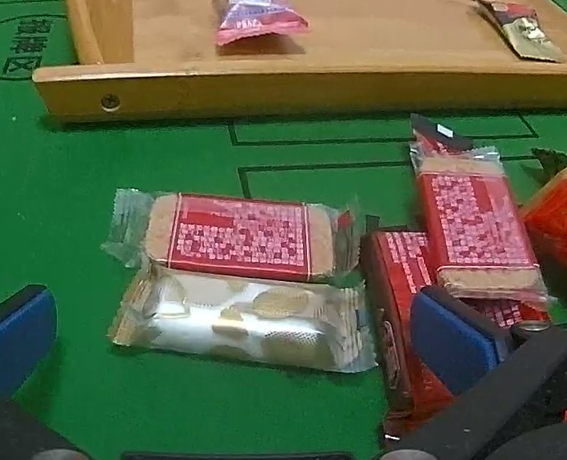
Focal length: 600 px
For this image, determine the depth of the spot at pixel <277, 420>.
1) 0.077 m
2) 0.112 m
3) 0.163 m
4) 0.053 m
3) 0.163 m
For this image, determine the depth of the spot at pixel <245, 267>.
1) 0.194 m
2) 0.412 m
1) 0.194 m
For this image, determine the depth of the spot at pixel <456, 404>.
1) 0.043 m
2) 0.078 m
3) 0.023 m
2) 0.078 m
For this image, determine the depth of the spot at pixel <116, 356>.
1) 0.085 m
2) 0.170 m
3) 0.042 m
2) 0.170 m
For this image, determine the depth of the spot at pixel <460, 429>.
1) 0.115 m
2) 0.073 m
2) 0.073 m
For this image, determine the depth of the spot at pixel <243, 335>.
1) 0.325 m
2) 0.168 m
2) 0.168 m
Is it more than 0.47 m from the camera to the spot at pixel <62, 236>?
1) Yes
2) No
2) No
